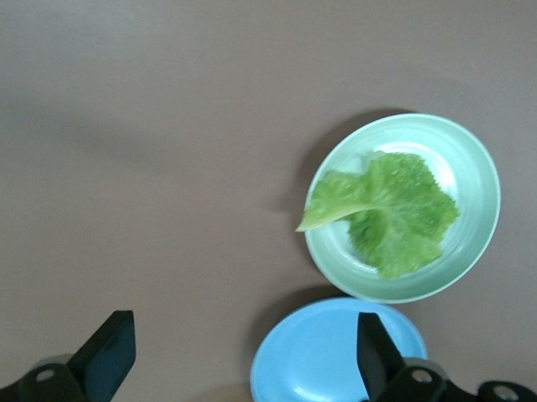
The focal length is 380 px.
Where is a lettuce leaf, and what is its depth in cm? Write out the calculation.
Position in the image: (395, 208)
Edges: (359, 254), (413, 154)
Size in pixels = √((413 − 359)² + (254 − 154)²) = 114 px
Physical size ≈ 11.6 cm
Distance = focal length × physical size / size in pixels = 380 × 11.6 / 114 = 38.7 cm
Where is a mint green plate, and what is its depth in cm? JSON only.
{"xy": [460, 164], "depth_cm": 37.9}
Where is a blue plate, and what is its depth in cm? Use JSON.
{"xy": [307, 379], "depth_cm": 44.4}
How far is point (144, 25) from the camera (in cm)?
34.1
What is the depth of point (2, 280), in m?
0.40
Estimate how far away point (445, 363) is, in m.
0.46
